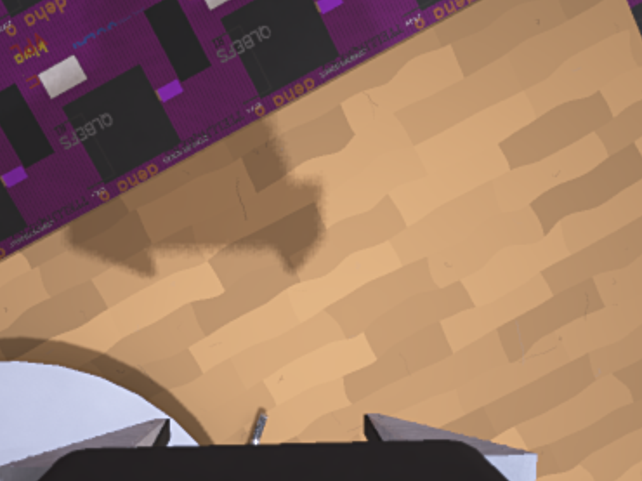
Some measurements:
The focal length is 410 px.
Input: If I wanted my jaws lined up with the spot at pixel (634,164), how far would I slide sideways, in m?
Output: Around 0.205 m to the right.
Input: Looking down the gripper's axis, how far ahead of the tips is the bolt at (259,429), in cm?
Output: 8.7 cm more.
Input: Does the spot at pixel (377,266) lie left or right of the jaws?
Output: right
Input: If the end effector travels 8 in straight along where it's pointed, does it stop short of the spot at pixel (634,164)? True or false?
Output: false
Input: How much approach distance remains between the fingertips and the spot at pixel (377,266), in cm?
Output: The spot at pixel (377,266) is 9.4 cm ahead.
